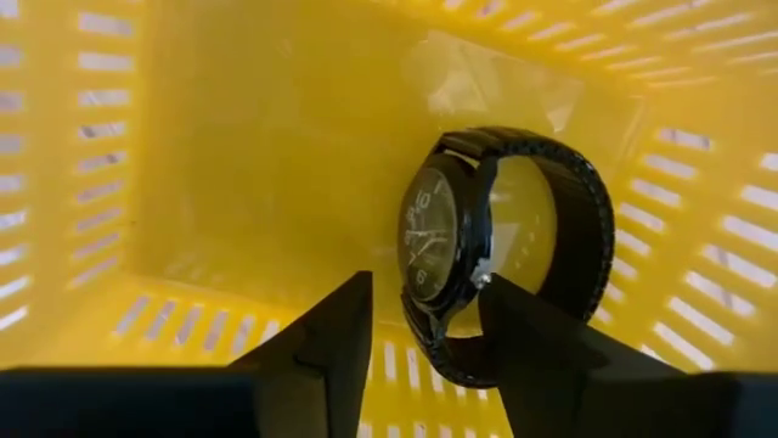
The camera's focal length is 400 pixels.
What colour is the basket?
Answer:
Yellow
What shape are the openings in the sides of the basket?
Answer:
Narrow, elongated slots
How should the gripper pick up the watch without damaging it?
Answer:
Gently, without pressing on the glass
From the gripper's perspective, how far above or below its aim is the black wristwatch at <452, 248>?
Answer:
0.021 m up
